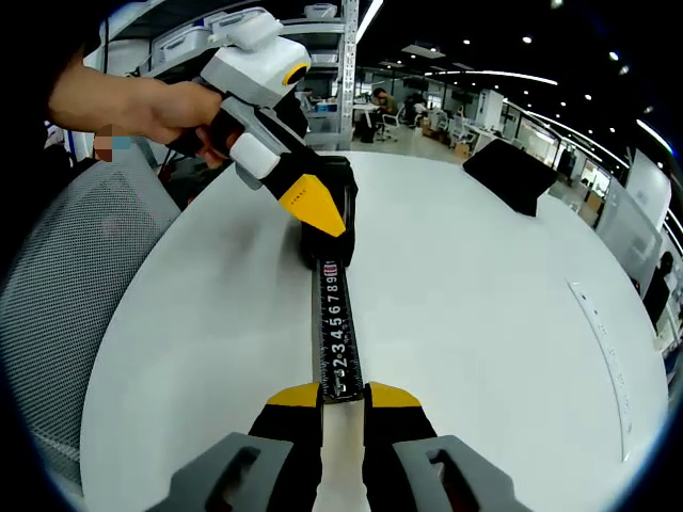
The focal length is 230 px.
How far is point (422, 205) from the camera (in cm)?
30.4
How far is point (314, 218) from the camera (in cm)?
15.2
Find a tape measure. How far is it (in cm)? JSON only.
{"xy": [339, 363], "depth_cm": 11.9}
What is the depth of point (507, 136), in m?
3.447
